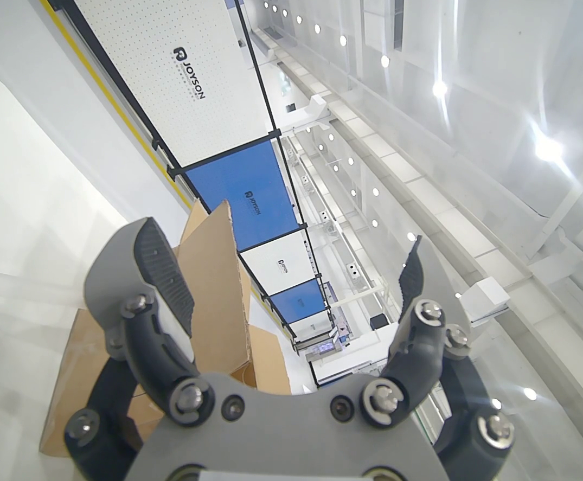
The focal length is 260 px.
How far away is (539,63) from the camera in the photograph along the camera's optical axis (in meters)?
3.11

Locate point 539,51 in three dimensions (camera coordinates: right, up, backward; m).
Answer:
(3.329, 2.527, -3.034)

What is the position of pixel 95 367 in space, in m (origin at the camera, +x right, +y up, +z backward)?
(-0.247, -0.161, -0.318)

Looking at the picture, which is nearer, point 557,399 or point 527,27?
point 527,27

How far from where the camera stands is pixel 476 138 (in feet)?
14.69

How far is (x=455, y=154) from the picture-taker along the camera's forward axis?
494.7cm

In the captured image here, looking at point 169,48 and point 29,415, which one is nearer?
point 29,415

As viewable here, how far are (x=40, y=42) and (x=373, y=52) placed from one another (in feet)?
21.10

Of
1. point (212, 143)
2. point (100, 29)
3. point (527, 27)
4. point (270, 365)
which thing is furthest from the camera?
point (527, 27)

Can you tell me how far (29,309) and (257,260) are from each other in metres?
3.67

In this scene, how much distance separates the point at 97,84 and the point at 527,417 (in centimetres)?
789.0

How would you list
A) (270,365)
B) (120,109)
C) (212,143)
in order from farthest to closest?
(212,143) → (120,109) → (270,365)

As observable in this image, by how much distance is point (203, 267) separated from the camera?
336 millimetres

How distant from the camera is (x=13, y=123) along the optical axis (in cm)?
34.9

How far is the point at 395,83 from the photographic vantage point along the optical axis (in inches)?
219.68

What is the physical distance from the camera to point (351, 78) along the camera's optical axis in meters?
6.74

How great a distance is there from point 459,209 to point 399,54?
11.414 ft

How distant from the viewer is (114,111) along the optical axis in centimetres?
184.3

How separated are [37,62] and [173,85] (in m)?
0.94

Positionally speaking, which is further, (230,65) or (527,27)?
(527,27)

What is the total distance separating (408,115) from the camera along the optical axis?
5629 millimetres

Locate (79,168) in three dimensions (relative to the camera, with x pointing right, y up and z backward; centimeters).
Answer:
(-117.0, 39.3, -134.7)

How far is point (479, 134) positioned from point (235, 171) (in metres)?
4.42
